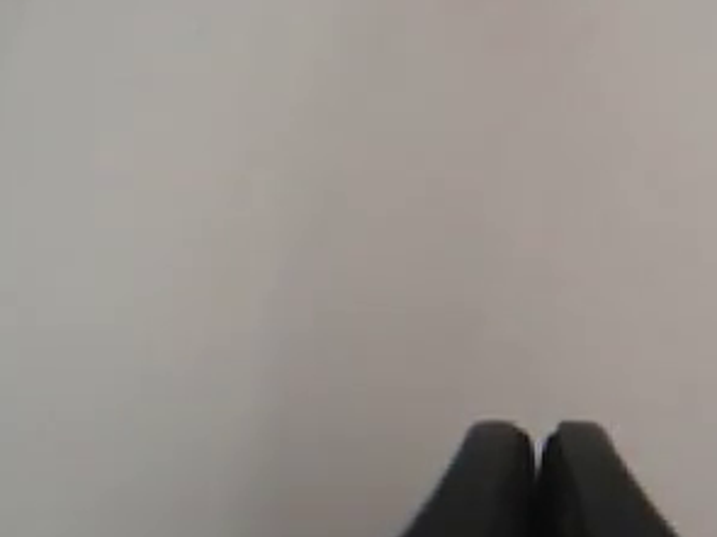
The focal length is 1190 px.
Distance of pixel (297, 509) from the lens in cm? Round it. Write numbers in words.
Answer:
Thirty-three centimetres
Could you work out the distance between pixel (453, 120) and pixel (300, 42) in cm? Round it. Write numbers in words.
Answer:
Five centimetres
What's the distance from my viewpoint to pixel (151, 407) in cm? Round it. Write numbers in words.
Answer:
Thirty-four centimetres
